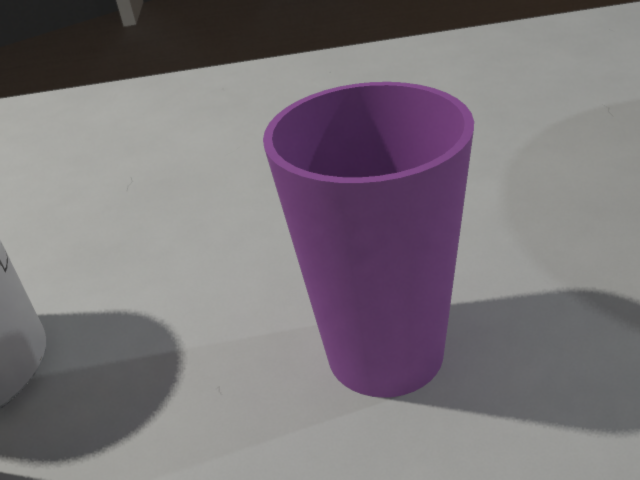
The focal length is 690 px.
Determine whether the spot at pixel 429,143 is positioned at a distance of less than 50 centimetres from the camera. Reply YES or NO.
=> YES
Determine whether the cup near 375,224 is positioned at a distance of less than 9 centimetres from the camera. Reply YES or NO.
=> NO
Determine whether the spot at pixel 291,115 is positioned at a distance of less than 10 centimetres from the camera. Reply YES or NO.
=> NO
